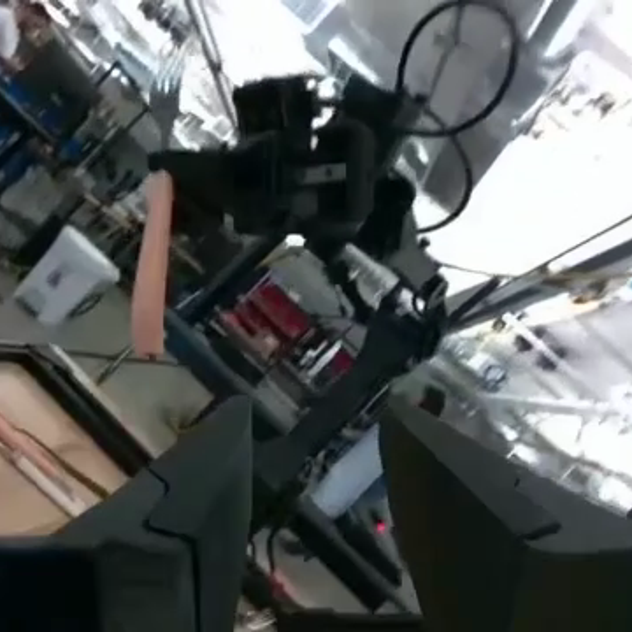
- approach-axis distance from fingertips to the orange-pink handle at pixel (150, 287): 21.7 centimetres
- the orange-pink handle at pixel (150, 287) offset from gripper (L/R): left 7.8 centimetres
